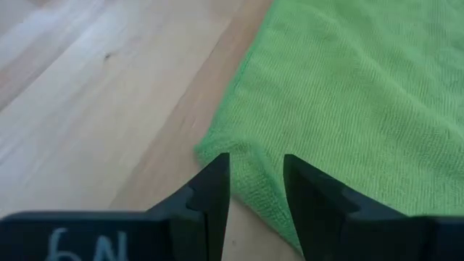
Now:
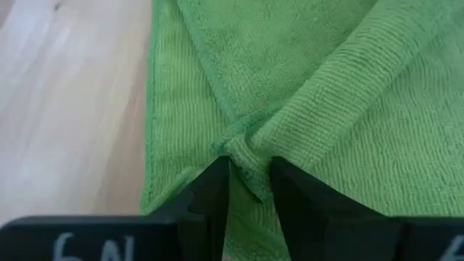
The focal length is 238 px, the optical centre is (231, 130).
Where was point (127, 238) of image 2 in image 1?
on the gripper
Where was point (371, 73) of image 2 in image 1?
hidden
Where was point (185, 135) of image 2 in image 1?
hidden
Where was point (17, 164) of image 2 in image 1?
[14, 188]
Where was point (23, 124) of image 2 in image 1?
[35, 151]
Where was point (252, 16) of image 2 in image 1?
[263, 115]
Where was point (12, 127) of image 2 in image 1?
[23, 152]
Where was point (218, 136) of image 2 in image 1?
hidden
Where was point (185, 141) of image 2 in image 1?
hidden
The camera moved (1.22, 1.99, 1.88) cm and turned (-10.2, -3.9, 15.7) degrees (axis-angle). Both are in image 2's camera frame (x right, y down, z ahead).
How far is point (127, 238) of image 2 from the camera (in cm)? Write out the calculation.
Match in image 1: it moves with the camera, so can't triangulate
Depth by eye: about 3.6 cm
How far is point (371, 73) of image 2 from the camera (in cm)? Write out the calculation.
Match in image 1: hidden, so can't triangulate
Depth by eye: about 10.7 cm
